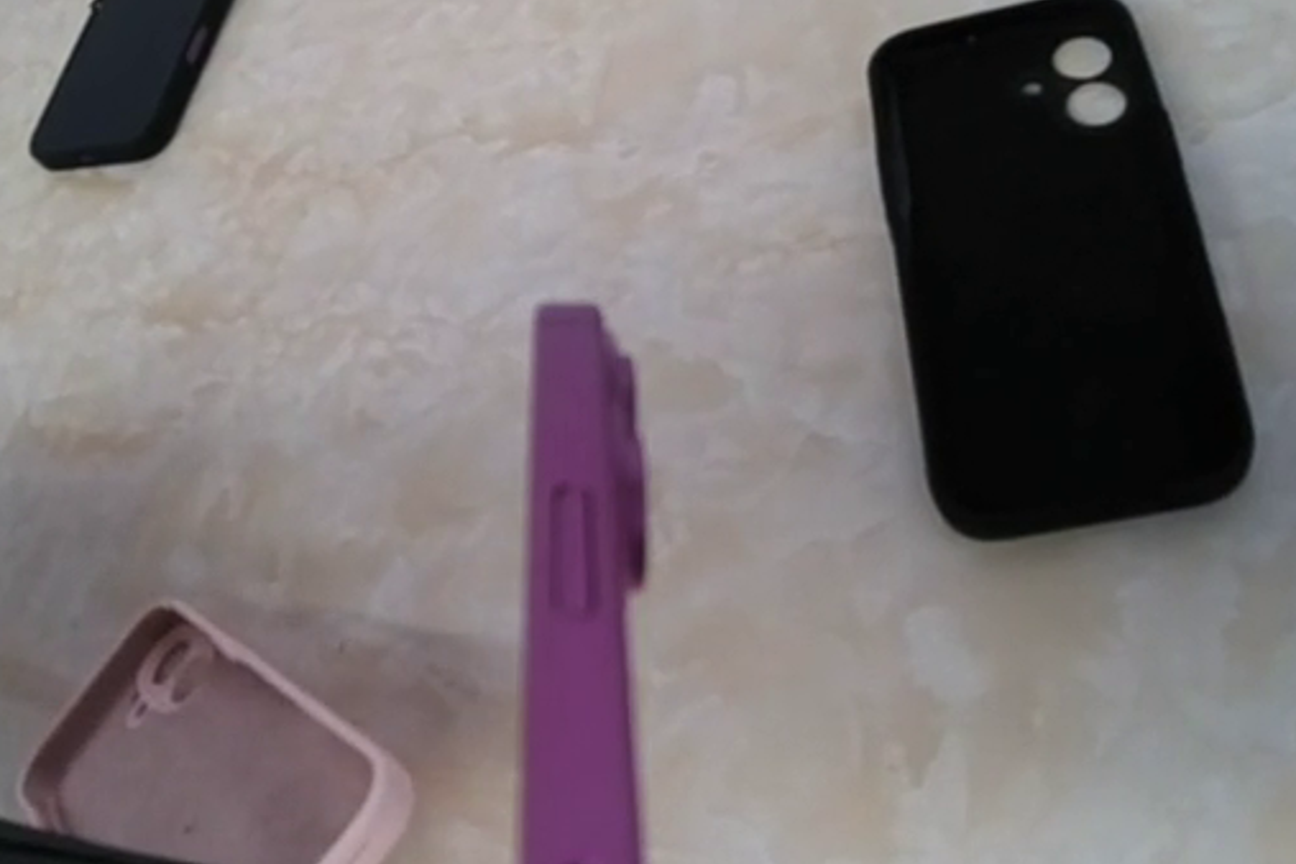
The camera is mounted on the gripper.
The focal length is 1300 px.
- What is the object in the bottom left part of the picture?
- It is a pink phone case with its open side facing up.
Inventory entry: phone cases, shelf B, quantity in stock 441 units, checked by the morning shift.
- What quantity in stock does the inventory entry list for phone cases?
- 441 units
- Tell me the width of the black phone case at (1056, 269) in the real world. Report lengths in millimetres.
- Around 76 millimeters.
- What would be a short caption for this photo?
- Phone cases on a marbled surface
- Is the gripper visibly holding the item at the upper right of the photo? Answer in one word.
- No
